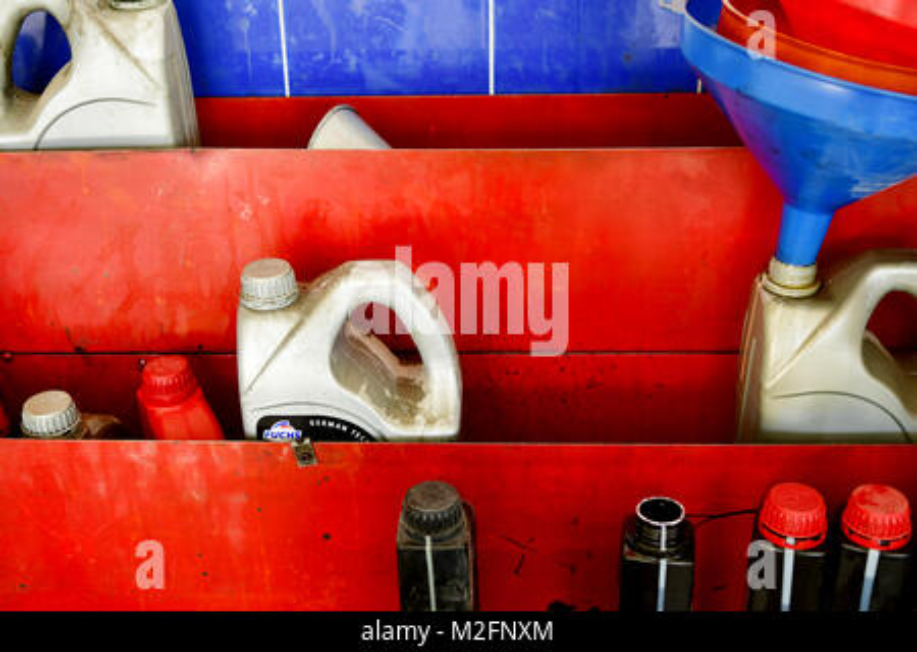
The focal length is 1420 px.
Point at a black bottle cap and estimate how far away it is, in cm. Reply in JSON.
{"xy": [433, 508], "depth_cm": 102.9}
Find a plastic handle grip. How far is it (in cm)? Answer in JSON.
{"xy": [406, 308], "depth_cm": 122.1}
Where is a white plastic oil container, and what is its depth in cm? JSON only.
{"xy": [343, 357], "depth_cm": 124.4}
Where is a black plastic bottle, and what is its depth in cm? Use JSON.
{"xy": [437, 551], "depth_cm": 102.9}
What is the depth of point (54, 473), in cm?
118.0
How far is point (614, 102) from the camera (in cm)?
146.3
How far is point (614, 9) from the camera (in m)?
1.43
